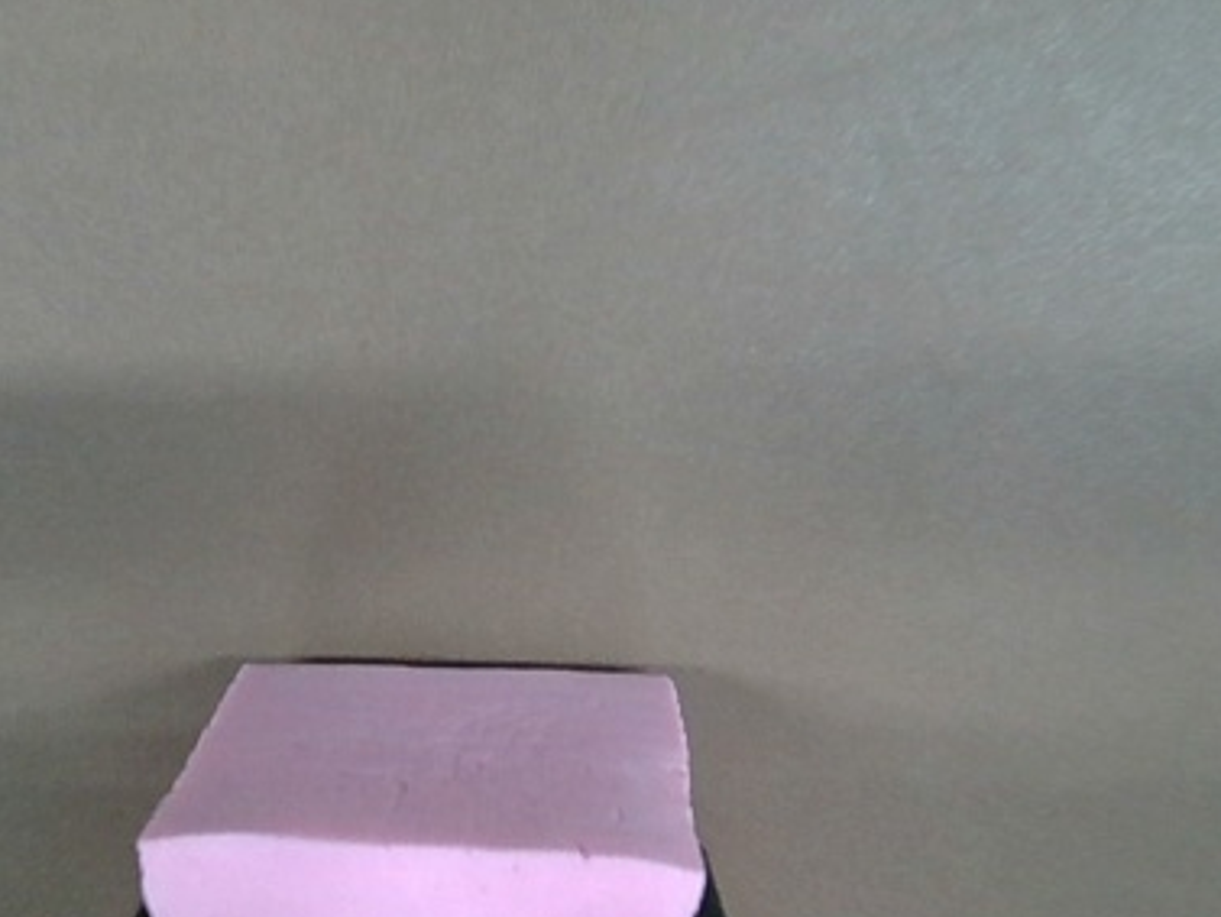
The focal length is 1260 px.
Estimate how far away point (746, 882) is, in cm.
19.6
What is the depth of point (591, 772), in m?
0.14
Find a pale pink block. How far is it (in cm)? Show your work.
Pixel: (357, 808)
Edges: (157, 811), (688, 811)
Apparent size = 688 - 157 = 531 px
Real size ~ 5.6 cm
Depth = focal length * real size / apparent size = 1260 * 5.6 / 531 = 13.3 cm
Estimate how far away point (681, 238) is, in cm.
18.6
